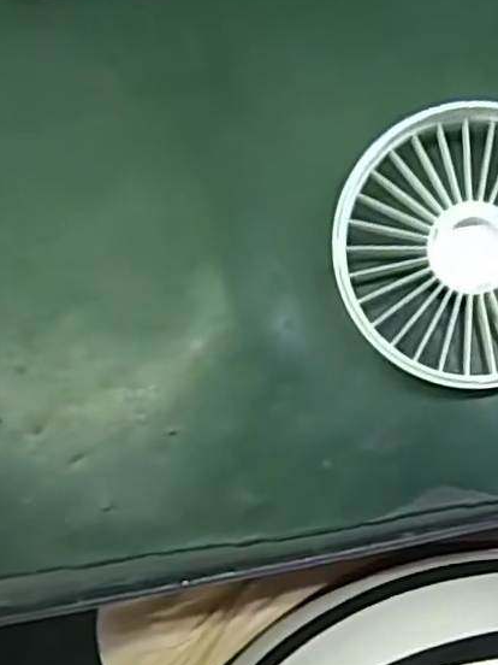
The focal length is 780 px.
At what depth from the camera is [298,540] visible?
258 mm

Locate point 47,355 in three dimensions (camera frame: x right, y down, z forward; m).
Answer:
(-0.067, 0.009, 0.277)

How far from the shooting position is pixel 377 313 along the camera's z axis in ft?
0.834

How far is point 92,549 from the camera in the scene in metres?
0.263

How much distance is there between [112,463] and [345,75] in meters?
0.156

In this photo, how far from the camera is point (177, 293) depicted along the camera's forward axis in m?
0.276

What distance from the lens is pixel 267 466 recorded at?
0.260 metres

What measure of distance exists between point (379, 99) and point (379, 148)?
3.2 cm

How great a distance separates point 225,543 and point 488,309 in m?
0.117

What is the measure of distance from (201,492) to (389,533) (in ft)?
0.211

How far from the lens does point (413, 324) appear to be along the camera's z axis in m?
0.252

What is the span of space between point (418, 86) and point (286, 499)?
0.150 m

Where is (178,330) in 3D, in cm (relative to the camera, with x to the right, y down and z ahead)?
(-2.3, 0.0, 27.3)

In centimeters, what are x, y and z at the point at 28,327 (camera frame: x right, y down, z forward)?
(-7.4, 0.0, 28.0)

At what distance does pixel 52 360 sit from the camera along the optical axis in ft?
0.909

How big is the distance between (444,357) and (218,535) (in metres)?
0.096

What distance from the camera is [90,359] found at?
276 millimetres

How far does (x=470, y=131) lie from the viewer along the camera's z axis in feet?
0.845

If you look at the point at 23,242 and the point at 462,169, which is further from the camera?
the point at 23,242
